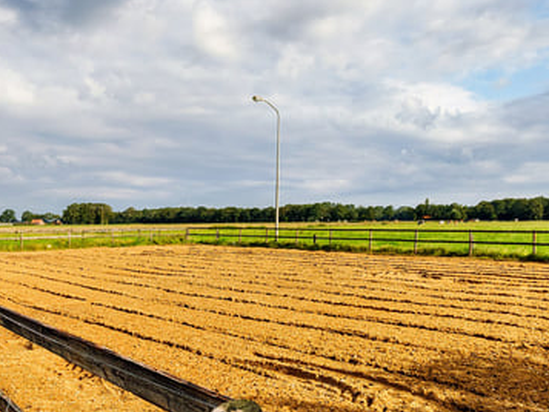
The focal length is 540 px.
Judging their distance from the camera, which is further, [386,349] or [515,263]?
[515,263]

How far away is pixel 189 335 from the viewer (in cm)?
904

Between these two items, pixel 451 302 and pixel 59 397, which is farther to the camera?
pixel 451 302

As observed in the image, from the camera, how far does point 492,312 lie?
426 inches

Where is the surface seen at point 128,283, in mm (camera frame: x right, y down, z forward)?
(-4457, 2431, 16443)

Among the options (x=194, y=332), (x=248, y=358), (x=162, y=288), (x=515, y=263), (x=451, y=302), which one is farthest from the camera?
(x=515, y=263)

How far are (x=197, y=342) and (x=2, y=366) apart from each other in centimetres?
279

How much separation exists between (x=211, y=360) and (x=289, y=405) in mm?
2157

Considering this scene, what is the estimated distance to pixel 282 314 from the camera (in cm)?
1093

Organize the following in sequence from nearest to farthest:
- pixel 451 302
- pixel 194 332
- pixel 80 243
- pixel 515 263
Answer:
pixel 194 332
pixel 451 302
pixel 515 263
pixel 80 243

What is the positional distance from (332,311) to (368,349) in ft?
10.5

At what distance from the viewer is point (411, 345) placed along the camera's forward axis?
8201 mm

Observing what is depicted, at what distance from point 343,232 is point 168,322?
29.6 metres

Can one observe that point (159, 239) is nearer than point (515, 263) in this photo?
No

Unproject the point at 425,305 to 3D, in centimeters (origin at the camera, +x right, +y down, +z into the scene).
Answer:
(338, 225, 1182)

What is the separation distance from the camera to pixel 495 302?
39.7 ft

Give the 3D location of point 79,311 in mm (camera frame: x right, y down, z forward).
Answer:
(-4209, 2313, 11588)

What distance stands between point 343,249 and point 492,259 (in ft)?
26.9

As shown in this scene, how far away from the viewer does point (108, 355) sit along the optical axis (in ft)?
7.73

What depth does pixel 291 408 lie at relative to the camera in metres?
5.52

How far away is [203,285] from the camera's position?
15731 millimetres

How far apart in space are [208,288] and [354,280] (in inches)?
177

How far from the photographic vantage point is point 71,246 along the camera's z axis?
1472 inches
